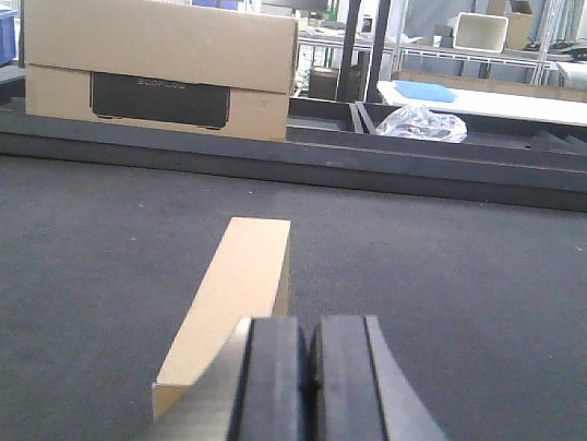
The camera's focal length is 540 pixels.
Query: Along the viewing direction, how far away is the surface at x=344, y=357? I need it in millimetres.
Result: 101 millimetres.
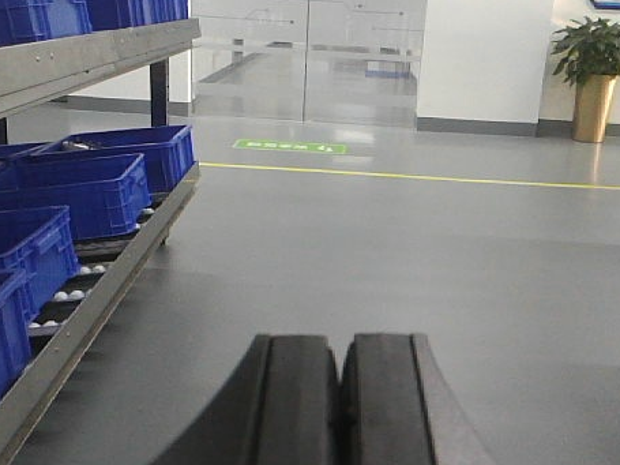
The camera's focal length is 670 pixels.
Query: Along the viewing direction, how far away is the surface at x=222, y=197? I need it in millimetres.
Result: 3362 millimetres.
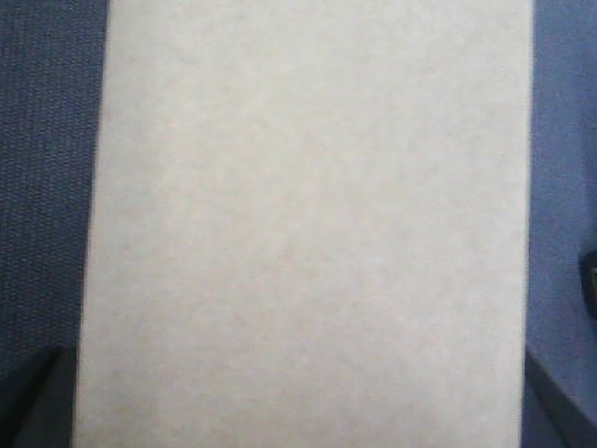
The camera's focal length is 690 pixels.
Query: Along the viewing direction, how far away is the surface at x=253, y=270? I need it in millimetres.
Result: 71 millimetres.
